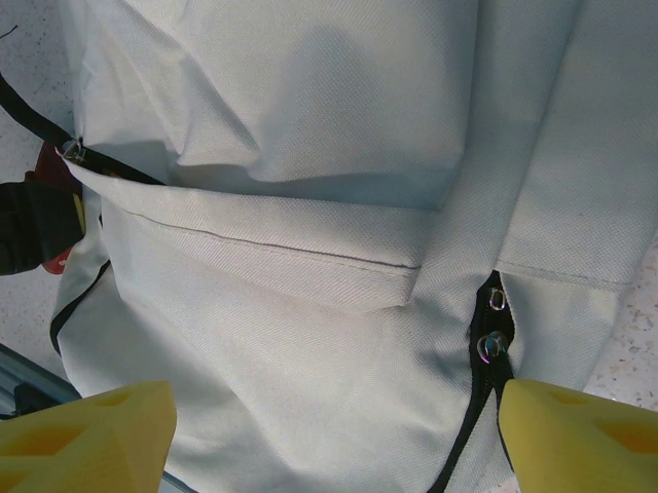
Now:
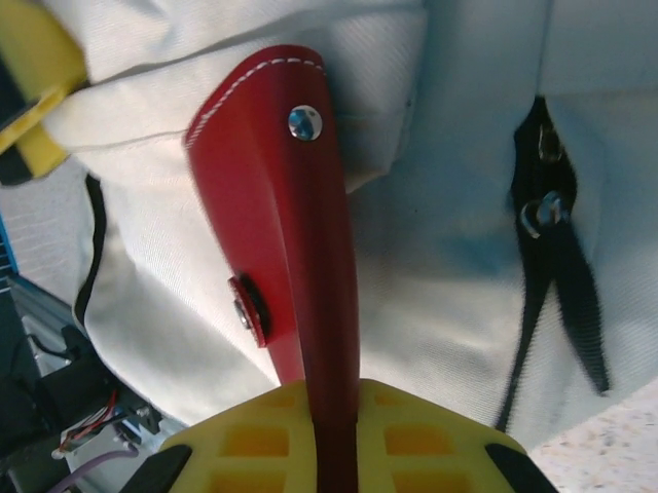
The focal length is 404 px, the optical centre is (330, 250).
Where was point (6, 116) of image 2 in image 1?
moved
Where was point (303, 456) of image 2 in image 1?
on the gripper
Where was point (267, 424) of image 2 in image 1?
on the gripper
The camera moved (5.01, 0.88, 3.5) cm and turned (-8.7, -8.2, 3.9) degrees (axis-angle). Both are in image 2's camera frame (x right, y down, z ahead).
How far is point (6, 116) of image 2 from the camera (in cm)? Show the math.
Match in image 1: it moved, so can't triangulate
Estimated depth ≈ 13.4 cm
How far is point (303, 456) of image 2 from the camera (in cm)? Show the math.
Match in image 1: it moves with the camera, so can't triangulate
Estimated depth ≈ 6.1 cm
